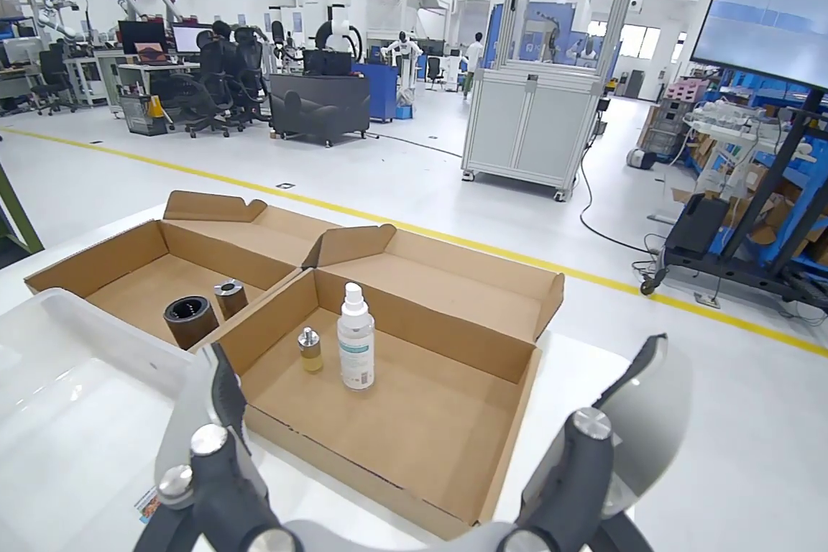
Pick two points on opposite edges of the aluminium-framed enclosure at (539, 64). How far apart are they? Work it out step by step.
Physical size ≈ 73.5 cm
Edge pixels: (496, 50), (605, 85)
Apparent size = √((605 - 496)² + (85 - 50)²) = 114 px
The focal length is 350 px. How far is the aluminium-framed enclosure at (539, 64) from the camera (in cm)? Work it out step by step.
Distance from the camera = focal length · physical size / apparent size = 350 · 73.5 / 114 = 225.7 cm
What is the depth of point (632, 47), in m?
4.426
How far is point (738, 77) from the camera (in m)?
2.401
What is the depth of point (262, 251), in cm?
52.3
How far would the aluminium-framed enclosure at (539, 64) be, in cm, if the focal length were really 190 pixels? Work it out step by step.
Distance from the camera = focal length · physical size / apparent size = 190 · 73.5 / 114 = 122.5 cm
